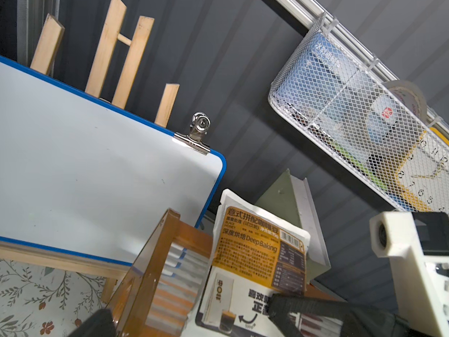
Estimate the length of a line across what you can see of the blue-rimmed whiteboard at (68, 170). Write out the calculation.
True size ≈ 21.1 cm
Endpoints: (35, 246), (99, 99)
Size in the image = √((99 - 35)² + (246 - 99)²) = 160 px
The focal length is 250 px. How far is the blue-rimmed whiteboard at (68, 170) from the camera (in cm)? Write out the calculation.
Depth = focal length · true size / size in the image = 250 · 21.1 / 160 = 33.0 cm
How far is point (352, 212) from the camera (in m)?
0.561
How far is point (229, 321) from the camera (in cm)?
17.3
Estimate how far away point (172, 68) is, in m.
0.459
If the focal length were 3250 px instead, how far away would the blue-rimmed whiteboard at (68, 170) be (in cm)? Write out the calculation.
Depth = focal length · true size / size in the image = 3250 · 21.1 / 160 = 428.6 cm
